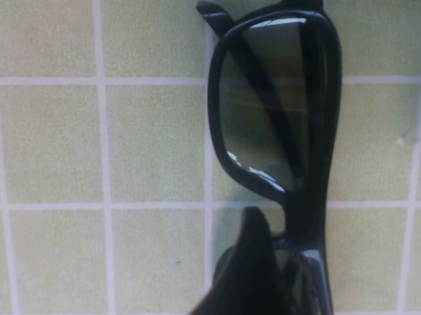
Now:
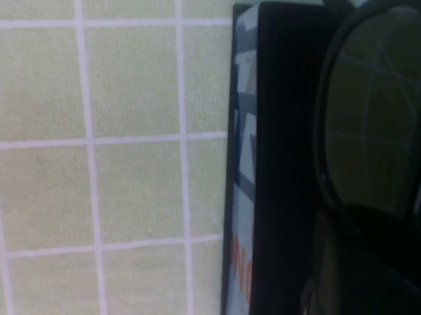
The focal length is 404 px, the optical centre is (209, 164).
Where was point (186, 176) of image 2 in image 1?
out of view
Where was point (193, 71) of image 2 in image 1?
out of view
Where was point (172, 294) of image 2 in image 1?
out of view
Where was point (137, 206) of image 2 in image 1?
out of view
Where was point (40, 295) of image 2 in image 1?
out of view
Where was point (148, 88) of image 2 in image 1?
out of view
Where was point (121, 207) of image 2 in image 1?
out of view
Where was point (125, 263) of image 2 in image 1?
out of view
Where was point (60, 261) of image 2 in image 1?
out of view
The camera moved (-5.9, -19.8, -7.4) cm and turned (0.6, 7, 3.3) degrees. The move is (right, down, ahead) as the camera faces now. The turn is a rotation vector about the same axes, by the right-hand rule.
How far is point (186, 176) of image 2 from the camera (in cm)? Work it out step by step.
Match in image 1: out of view, so can't triangulate
Depth by eye: about 17.8 cm
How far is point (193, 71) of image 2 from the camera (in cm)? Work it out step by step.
Match in image 1: out of view, so can't triangulate
Depth by eye: about 17.0 cm
